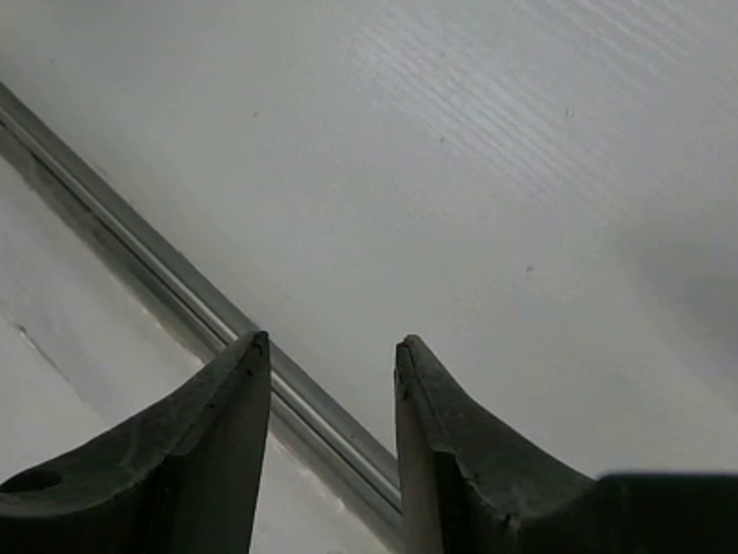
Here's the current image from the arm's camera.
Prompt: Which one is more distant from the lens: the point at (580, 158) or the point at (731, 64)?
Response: The point at (580, 158).

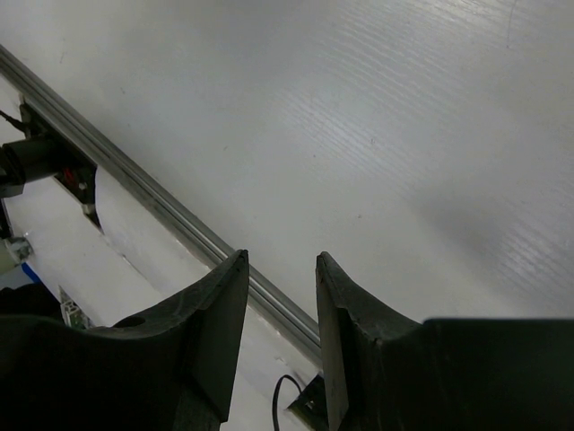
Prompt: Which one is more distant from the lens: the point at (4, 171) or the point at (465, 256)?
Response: The point at (4, 171).

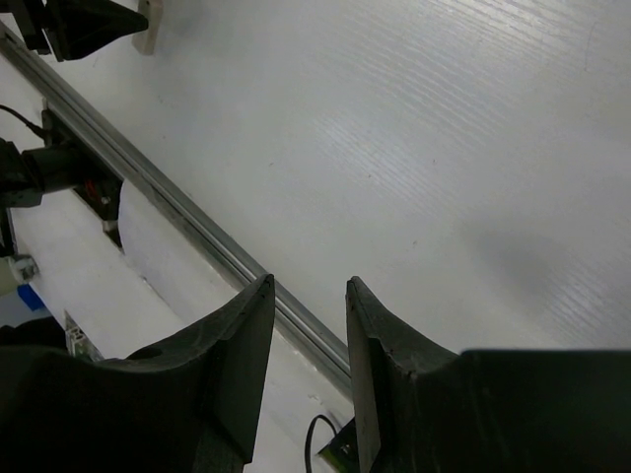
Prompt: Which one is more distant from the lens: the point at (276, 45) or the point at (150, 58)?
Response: The point at (150, 58).

